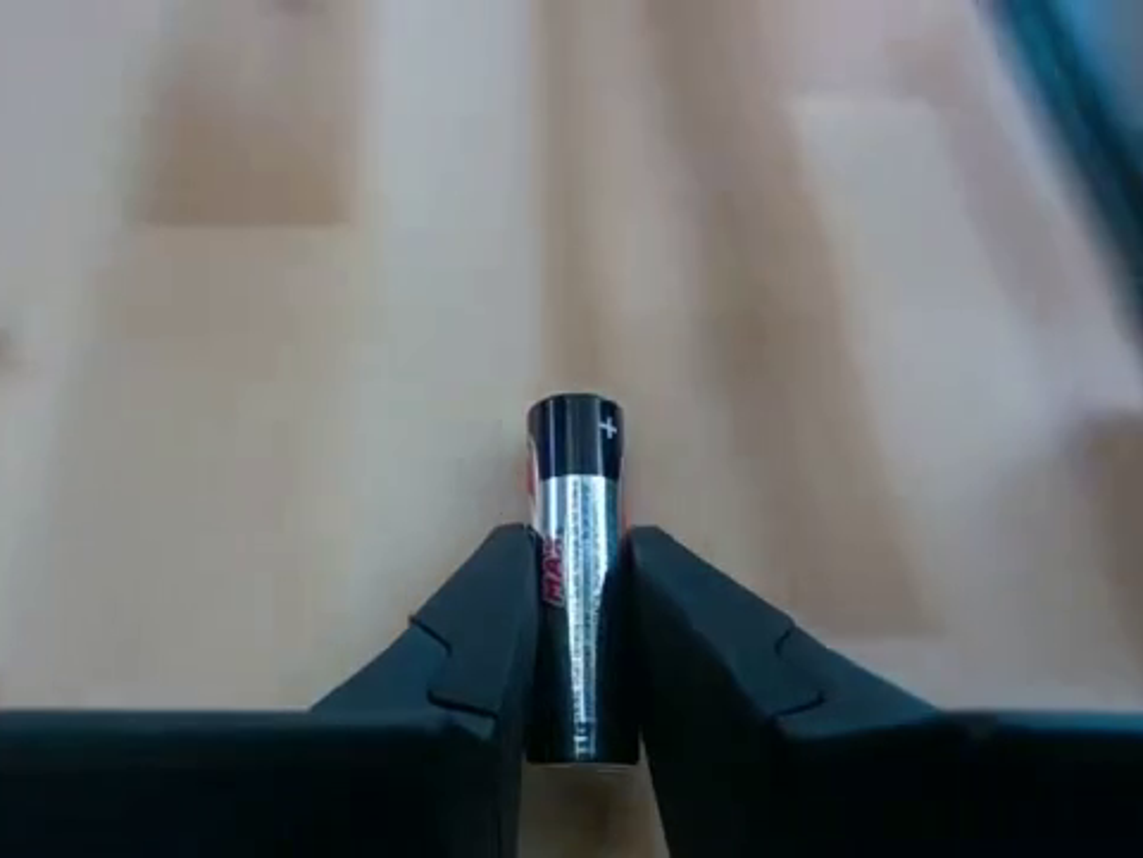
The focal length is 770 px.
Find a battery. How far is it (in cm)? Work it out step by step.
Pixel: (575, 561)
Opposite edges: (583, 394), (583, 763)
Size in the image = 763 - 394 = 369 px
Real size: about 4.1 cm
Distance from the camera = focal length * real size / size in the image = 770 * 4.1 / 369 = 8.6 cm
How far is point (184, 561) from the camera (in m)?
0.10
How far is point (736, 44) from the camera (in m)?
0.14
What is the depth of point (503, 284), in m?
0.12
